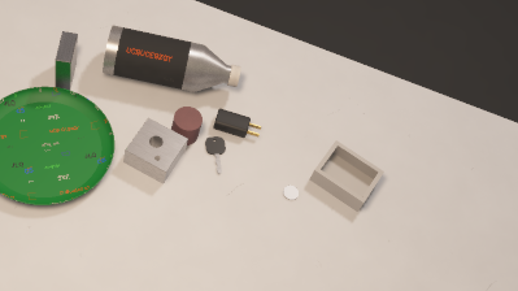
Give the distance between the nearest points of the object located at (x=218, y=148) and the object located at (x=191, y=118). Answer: 11 millimeters
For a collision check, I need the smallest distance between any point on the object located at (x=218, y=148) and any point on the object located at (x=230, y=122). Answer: 9 millimeters
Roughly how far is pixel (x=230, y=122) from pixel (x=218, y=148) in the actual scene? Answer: 39 millimeters
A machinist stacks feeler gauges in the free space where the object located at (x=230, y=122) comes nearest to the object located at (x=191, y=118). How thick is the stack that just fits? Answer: 21 millimeters
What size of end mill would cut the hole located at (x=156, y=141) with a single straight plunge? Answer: 18 millimeters
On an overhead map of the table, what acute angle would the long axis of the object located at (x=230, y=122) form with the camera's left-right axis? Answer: 12 deg
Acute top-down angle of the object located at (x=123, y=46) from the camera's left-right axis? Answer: 6 deg
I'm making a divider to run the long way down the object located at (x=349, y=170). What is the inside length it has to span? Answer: 65 millimeters
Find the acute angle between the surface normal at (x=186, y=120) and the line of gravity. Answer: 0 deg
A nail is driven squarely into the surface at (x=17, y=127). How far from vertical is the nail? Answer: 0 deg
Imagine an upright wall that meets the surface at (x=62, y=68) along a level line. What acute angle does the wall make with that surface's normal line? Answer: 89 deg
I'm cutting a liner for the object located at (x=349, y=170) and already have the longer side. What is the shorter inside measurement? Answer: 49 millimeters
